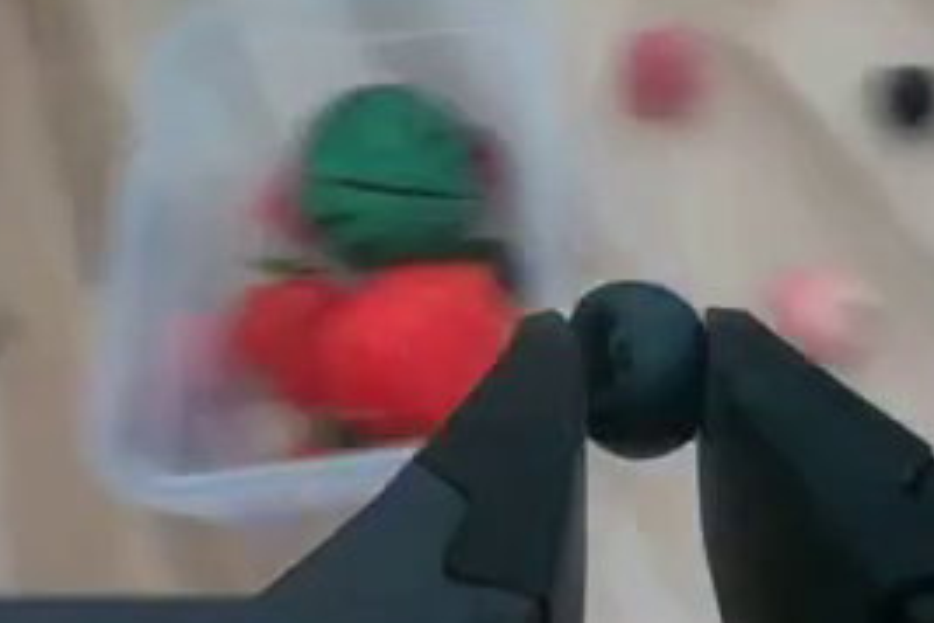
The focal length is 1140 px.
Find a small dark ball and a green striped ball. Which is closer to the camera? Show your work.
Small dark ball: pixel (638, 358), depth ≈ 9.8 cm
Green striped ball: pixel (397, 173), depth ≈ 34.6 cm
Compare the depths: 9.8 < 34.6
Answer: small dark ball
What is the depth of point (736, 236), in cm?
38.7
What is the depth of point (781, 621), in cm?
7.8
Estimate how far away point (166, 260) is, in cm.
32.2
